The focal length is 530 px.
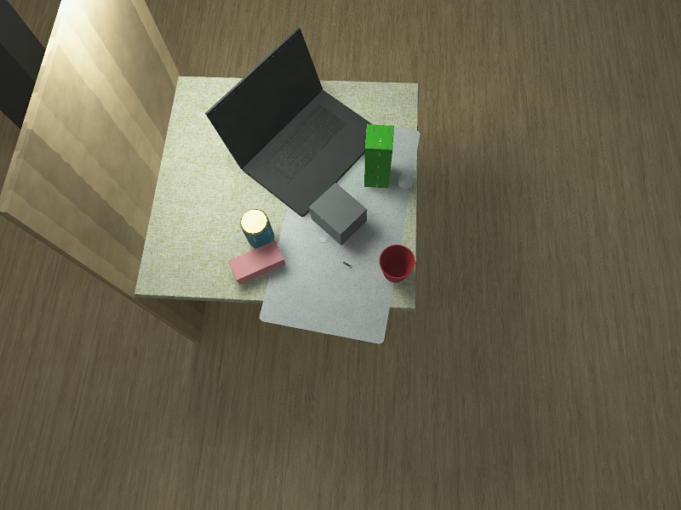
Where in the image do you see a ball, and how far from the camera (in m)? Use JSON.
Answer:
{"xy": [405, 181], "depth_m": 1.471}

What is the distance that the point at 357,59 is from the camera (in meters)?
2.448

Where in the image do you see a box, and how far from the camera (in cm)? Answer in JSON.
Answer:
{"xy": [378, 155], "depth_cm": 134.6}

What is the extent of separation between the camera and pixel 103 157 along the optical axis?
1.227 metres

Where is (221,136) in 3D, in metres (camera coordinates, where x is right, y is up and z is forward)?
(-0.319, 0.319, 1.424)

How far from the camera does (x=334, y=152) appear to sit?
154.3cm

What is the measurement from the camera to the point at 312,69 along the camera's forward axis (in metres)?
1.549

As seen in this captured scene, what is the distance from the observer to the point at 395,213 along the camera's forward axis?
4.863 ft

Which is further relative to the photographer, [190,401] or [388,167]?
[190,401]

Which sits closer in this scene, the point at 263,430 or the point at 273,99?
the point at 273,99

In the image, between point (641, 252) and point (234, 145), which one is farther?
point (641, 252)

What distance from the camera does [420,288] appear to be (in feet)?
6.749

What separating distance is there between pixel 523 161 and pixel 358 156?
1.009 meters

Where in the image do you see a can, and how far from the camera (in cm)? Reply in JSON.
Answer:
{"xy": [256, 228], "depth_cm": 136.1}

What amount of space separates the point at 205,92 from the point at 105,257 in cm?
65.6

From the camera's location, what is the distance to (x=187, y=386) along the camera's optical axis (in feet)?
6.416

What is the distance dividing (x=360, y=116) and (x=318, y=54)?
1031mm

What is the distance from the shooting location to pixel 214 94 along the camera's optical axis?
1.642m

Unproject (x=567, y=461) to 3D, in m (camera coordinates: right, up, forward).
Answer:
(0.781, -0.711, 1.826)

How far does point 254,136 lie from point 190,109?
270 millimetres
